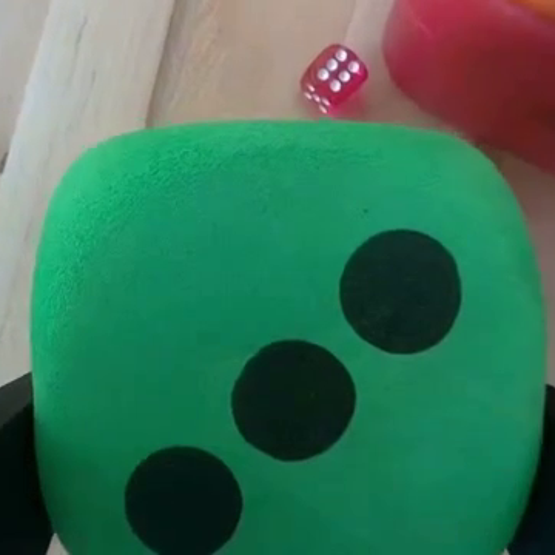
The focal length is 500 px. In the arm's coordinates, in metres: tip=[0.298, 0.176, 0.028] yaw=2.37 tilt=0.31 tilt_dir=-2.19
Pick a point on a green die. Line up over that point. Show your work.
Green die: pixel (290, 333)
Where the gripper would land: (270, 368)
Error right in the picture ~ 0.001 m
Error up in the picture ~ 0.013 m
Picture right, in the arm's axes = (cos(yaw), sin(yaw)) = (cos(2.37), sin(2.37)) = (-0.717, 0.697)
Picture up, in the arm's axes = (-sin(yaw), cos(yaw)) = (-0.697, -0.717)
Move = error right * picture right + error up * picture up = 0.001 * (-0.717, 0.697) + 0.013 * (-0.697, -0.717) = (-0.010, -0.009) m
Target = tip + move = (0.298, 0.176) + (-0.010, -0.009) = (0.288, 0.167) m
Distance to move = sqrt((-0.010)**2 + (-0.009)**2) = 0.013 m
Already lined up (within 0.02 m)? 0.013 < 0.02, so yes
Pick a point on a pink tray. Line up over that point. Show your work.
Pink tray: pixel (537, 90)
Where the gripper would land: (270, 368)
Error right in the picture ~ 0.055 m
Error up in the picture ~ 0.059 m
Picture right, in the arm's axes = (cos(yaw), sin(yaw)) = (cos(2.37), sin(2.37)) = (-0.717, 0.697)
Picture up, in the arm's axes = (-sin(yaw), cos(yaw)) = (-0.697, -0.717)
Move = error right * picture right + error up * picture up = 0.055 * (-0.717, 0.697) + 0.059 * (-0.697, -0.717) = (-0.081, -0.004) m
Target = tip + move = (0.298, 0.176) + (-0.081, -0.004) = (0.217, 0.172) m
Distance to move = sqrt((-0.081)**2 + (-0.004)**2) = 0.081 m
Already lined up (within 0.02 m)? 0.081 >= 0.02, so no
